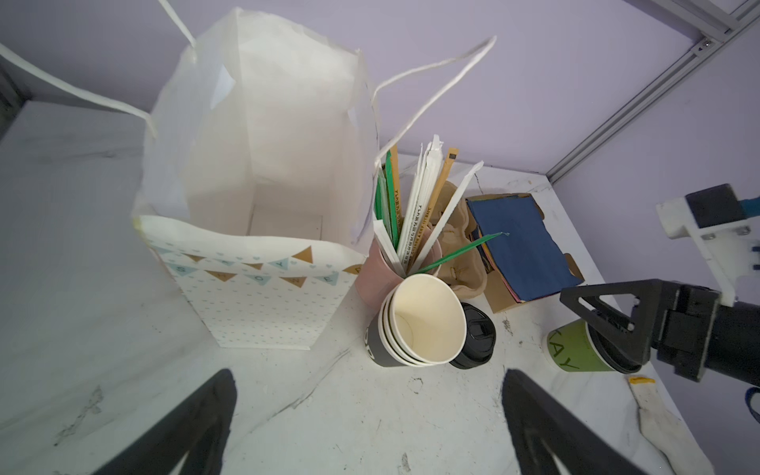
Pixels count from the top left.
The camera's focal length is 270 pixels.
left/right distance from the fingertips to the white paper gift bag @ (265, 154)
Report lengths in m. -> left: 0.144 metres
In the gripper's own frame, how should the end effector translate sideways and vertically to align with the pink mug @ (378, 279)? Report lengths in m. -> right: 0.006 metres, down: 0.126 metres
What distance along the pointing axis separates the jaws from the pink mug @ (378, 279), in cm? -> 23.4 centimetres
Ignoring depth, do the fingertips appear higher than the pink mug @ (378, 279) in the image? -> no
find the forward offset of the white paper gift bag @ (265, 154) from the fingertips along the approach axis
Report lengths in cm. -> 29.8 centimetres
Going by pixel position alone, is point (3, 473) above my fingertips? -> no
